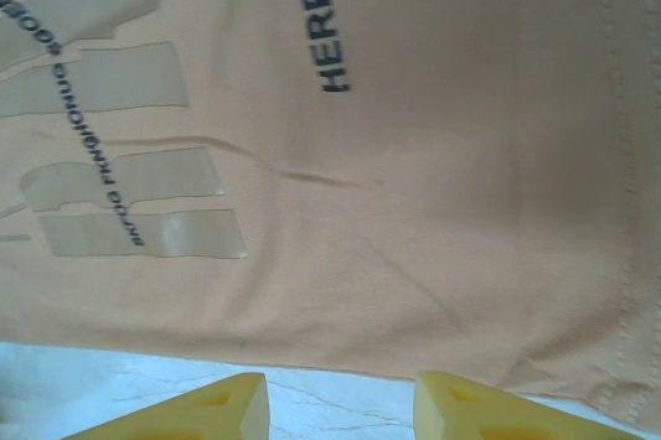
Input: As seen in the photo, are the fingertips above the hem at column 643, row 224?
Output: No.
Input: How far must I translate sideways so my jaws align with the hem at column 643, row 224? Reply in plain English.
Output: Estimate: 62 mm right.
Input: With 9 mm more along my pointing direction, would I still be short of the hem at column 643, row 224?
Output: Yes.
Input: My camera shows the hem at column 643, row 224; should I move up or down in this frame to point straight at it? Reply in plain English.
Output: Head up to aim at the hem at column 643, row 224.
